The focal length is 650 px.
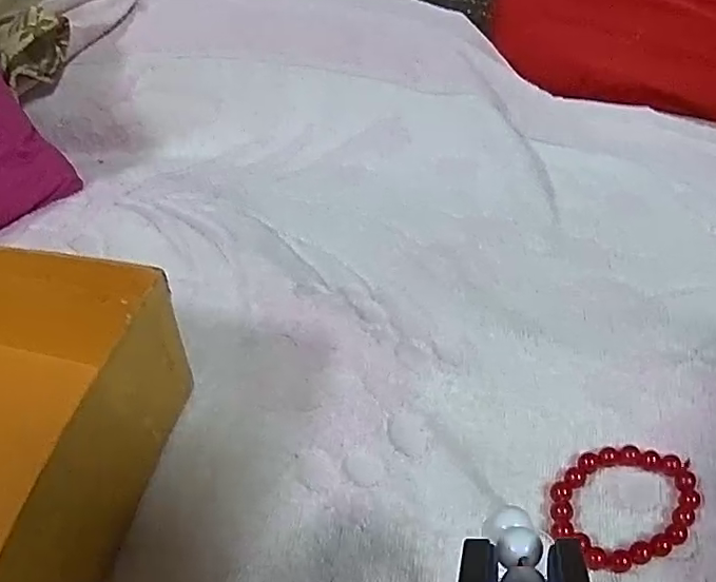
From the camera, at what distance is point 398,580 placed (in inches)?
8.29

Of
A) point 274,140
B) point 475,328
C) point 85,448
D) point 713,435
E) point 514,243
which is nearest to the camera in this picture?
point 85,448

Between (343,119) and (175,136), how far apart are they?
0.143 m

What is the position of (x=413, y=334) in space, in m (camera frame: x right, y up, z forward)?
(0.027, -0.021, 0.308)

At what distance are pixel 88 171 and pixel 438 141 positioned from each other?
276 mm

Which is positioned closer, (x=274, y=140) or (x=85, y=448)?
(x=85, y=448)

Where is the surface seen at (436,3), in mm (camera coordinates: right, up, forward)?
(98, 448, 935)

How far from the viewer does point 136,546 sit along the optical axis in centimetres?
21.8

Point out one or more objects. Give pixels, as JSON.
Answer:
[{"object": "red bead bracelet", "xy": [626, 507]}]

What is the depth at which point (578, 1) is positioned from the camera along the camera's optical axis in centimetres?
71.0

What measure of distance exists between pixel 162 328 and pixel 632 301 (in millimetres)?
241

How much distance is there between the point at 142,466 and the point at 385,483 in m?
0.096

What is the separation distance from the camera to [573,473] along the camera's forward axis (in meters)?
0.248

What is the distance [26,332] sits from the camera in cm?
28.7

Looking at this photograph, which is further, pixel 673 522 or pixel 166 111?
pixel 166 111

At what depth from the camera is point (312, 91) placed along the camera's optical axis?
513mm

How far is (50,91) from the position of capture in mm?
518

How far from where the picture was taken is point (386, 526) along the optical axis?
0.752 ft
